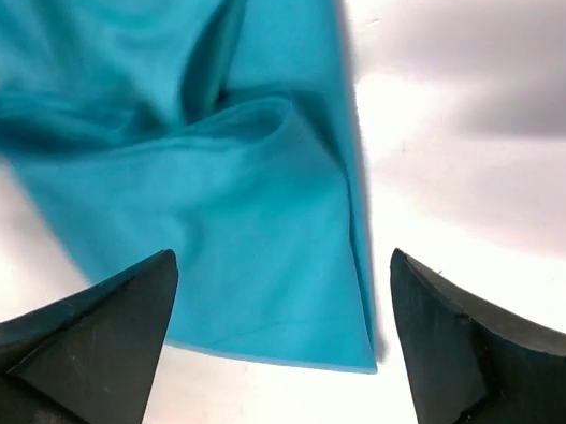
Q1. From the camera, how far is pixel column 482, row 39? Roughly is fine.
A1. 15 centimetres

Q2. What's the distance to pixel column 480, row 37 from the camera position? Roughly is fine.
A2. 15 centimetres

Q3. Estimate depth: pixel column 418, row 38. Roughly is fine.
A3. 16 centimetres

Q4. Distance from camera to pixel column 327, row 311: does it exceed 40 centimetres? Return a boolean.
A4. false

